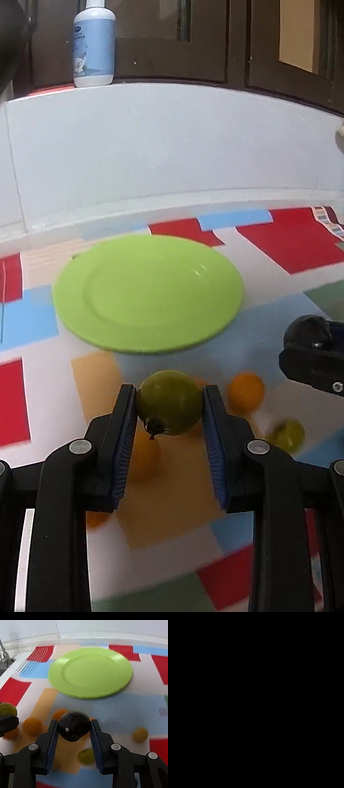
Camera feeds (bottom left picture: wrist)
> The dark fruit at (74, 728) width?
1.2 inches
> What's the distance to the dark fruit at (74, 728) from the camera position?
4.0 inches
